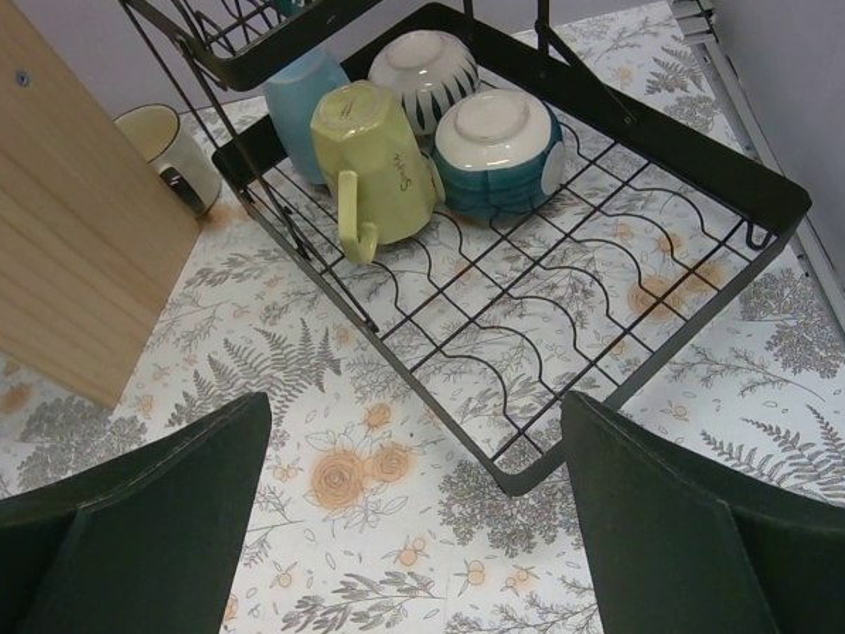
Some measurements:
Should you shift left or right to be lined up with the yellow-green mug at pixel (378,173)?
left
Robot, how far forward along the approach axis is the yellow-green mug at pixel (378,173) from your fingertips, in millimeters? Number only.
273
